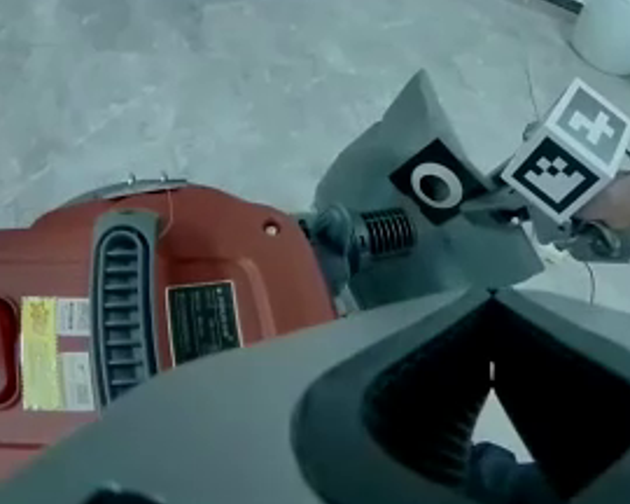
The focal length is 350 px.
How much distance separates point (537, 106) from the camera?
1012 millimetres

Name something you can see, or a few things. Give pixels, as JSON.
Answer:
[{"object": "cleaner", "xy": [124, 311]}, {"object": "bag", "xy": [393, 171]}]

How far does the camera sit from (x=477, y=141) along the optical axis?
2.933 feet

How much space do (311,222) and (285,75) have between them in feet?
2.241

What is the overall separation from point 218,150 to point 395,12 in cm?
81.8

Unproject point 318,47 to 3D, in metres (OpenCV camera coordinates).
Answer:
(-0.027, -0.550, 0.911)

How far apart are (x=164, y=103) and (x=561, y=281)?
39.92 inches

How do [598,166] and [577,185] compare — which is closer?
[598,166]

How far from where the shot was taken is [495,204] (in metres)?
0.302

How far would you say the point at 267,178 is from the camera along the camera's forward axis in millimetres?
754

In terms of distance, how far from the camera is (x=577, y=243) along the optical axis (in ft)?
0.848

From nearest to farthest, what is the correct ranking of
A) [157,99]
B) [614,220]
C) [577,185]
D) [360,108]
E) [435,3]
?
[577,185]
[614,220]
[157,99]
[360,108]
[435,3]

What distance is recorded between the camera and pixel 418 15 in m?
1.073

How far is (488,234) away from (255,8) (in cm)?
95.8

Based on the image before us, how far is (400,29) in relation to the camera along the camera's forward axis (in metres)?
1.022

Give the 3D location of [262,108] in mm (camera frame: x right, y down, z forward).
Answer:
(-135, -313, 811)

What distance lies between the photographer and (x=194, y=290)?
229 millimetres

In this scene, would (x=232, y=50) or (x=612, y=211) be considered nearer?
(x=612, y=211)
